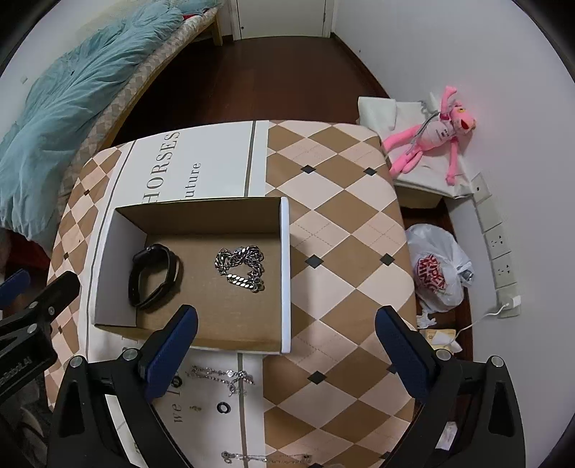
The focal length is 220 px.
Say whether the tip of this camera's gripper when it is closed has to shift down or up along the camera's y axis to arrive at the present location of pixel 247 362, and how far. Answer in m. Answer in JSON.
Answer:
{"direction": "down", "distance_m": 0.079}

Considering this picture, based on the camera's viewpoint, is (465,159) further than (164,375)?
Yes

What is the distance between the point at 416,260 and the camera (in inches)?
22.22

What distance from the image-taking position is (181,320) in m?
0.09

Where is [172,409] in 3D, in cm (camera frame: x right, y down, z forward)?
(-12.6, 18.2, 17.0)

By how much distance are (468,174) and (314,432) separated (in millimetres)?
785

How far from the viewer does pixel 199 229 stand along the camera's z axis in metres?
0.23

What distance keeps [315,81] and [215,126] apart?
1.13 meters

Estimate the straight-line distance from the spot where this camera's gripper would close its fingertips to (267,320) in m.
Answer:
0.09

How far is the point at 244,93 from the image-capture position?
1.01 metres

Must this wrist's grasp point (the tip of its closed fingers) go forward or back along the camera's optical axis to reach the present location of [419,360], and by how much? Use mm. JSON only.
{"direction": "back", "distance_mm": 67}

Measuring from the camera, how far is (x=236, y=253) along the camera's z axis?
0.23 m

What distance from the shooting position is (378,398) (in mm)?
178

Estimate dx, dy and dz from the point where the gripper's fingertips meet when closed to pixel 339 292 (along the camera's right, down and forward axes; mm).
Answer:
(54, 12, 90)

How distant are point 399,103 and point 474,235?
0.57 meters

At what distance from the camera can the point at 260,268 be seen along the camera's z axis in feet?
0.73

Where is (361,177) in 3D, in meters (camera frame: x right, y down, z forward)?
(0.098, -0.087, 0.268)

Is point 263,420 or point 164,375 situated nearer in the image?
point 164,375

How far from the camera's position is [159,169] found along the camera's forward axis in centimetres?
27.5

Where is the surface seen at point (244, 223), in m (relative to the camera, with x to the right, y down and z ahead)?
(-0.041, -0.021, 0.215)

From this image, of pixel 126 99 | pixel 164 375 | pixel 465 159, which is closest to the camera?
pixel 164 375

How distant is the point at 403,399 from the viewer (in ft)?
0.57

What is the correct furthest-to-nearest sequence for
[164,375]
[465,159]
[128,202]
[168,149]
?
[465,159], [168,149], [128,202], [164,375]

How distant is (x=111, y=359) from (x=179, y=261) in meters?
0.16

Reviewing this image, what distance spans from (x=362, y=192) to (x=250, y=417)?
0.29 m

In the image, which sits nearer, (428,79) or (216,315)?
(216,315)
